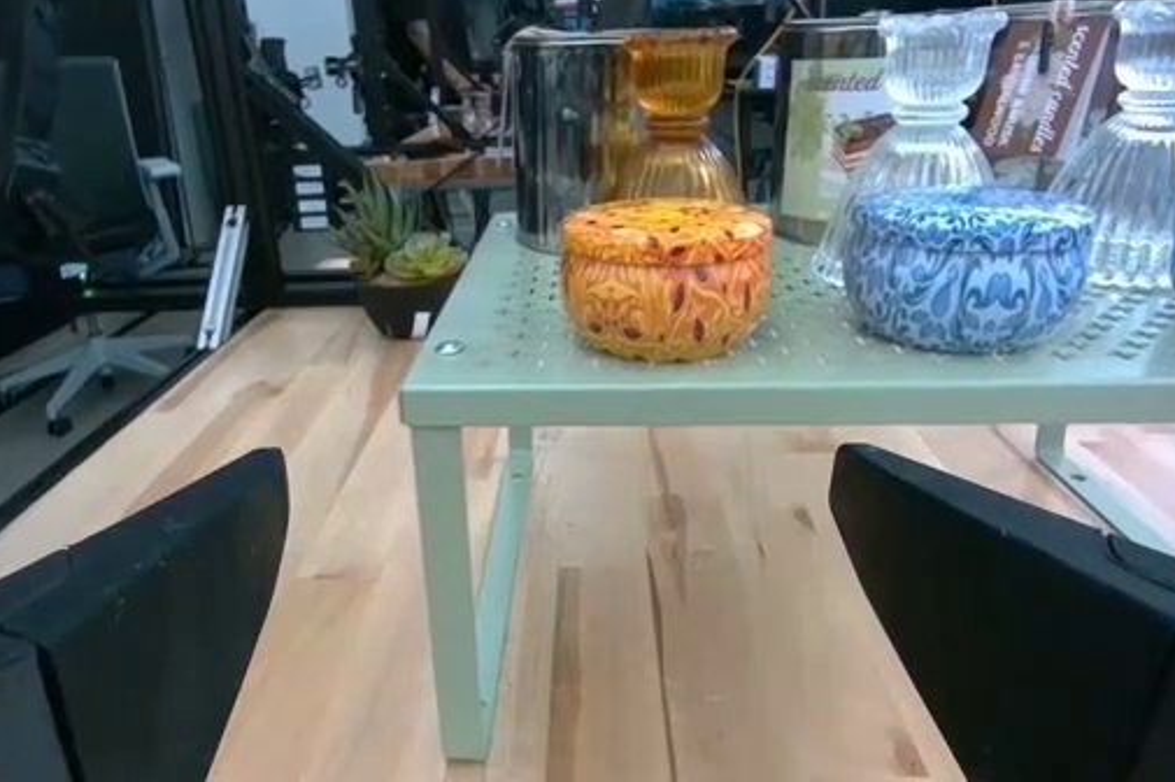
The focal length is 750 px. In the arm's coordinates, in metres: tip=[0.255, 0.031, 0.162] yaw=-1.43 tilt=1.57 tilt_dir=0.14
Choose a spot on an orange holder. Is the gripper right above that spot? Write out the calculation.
Orange holder: pixel (678, 166)
Spot straight below the gripper: below the image
Error right in the image ≈ 0.050 m
Error up in the image ≈ 0.190 m
Image right, in the arm's axes = (cos(yaw), sin(yaw)) = (cos(-1.43), sin(-1.43)) = (0.140, -0.990)
Image up, in the arm's axes = (-sin(yaw), cos(yaw)) = (0.990, 0.140)
Move = error right × image right + error up × image up = 0.050 × (0.140, -0.990) + 0.190 × (0.990, 0.140) = (0.195, -0.023) m
Goal = tip + move = (0.255, 0.031) + (0.195, -0.023) = (0.450, 0.008) m
Length of the move = √(0.195² + (-0.023)²) = 0.196 m
Lined up (within 0.02 m)? 0.196 ≥ 0.02, so no
